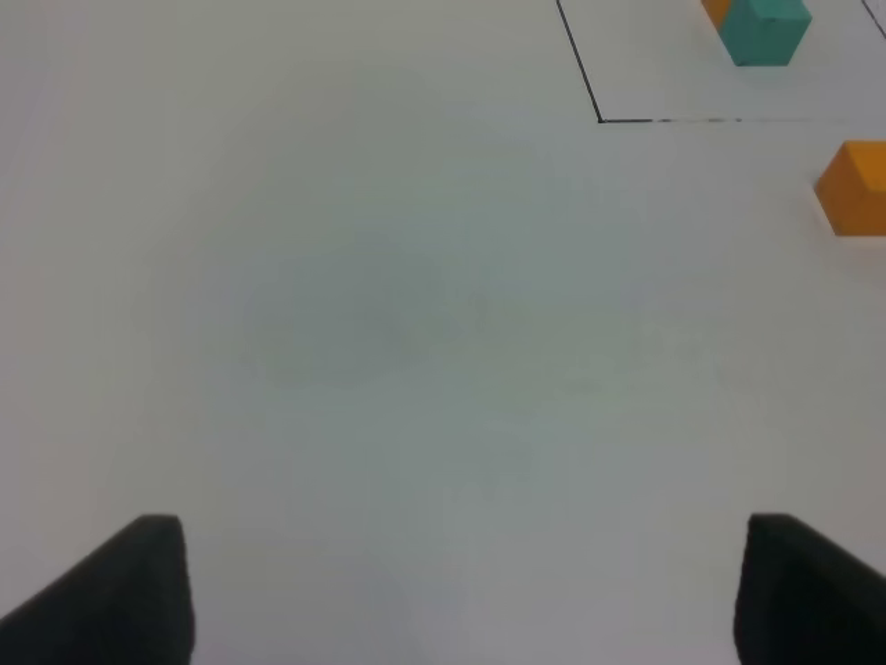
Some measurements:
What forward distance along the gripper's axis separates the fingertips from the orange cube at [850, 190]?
Roughly 372 millimeters.
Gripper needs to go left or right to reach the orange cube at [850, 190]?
I'm going with right.
